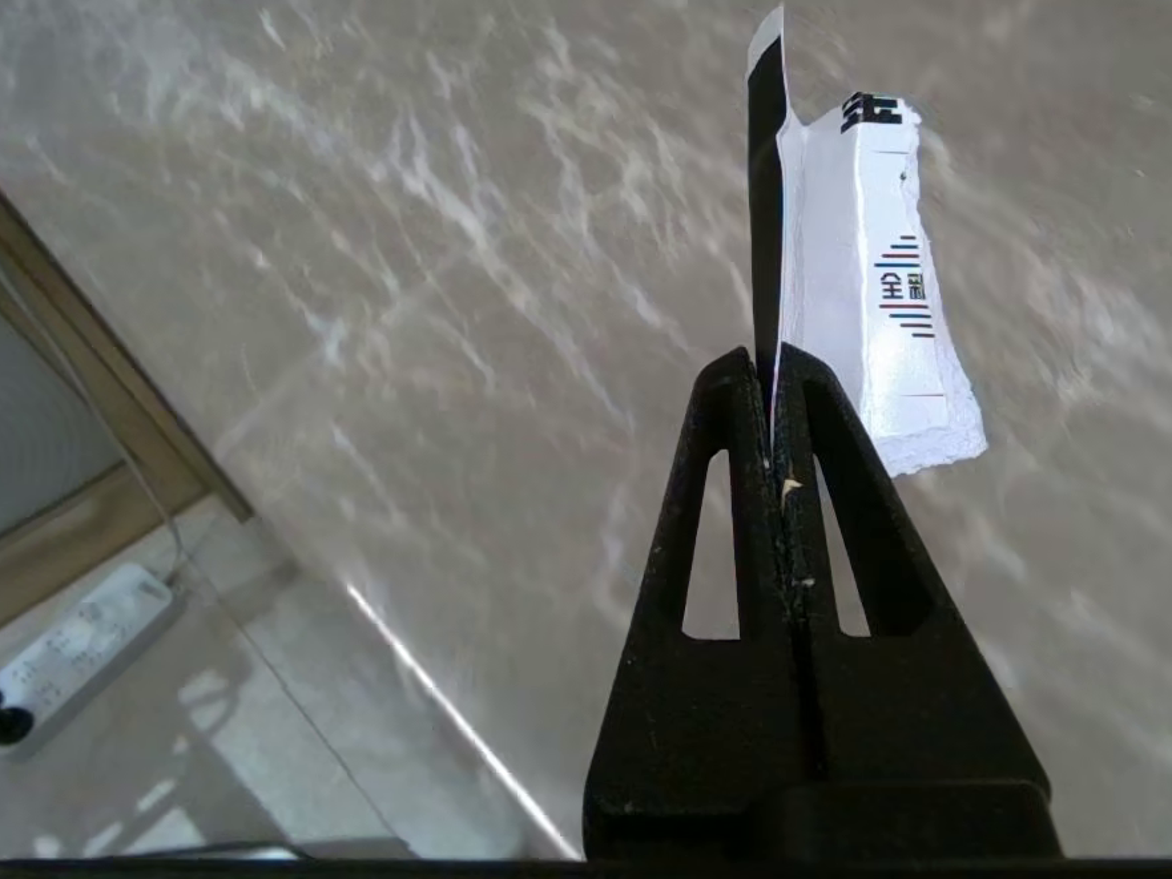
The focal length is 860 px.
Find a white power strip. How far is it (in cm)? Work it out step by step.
Pixel: (83, 652)
Edge pixels: (45, 633), (97, 689)
Span in the image = √((97 - 45)² + (689 - 633)²) = 76 px
Physical span ≈ 8.8 cm
Depth = focal length · physical span / span in the image = 860 · 8.8 / 76 = 99.6 cm
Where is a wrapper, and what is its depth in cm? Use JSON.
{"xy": [868, 282], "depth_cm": 11.5}
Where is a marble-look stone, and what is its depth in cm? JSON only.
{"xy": [437, 253], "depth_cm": 22.3}
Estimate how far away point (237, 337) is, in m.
0.205
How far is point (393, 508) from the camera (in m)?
0.180
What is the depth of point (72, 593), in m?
1.019
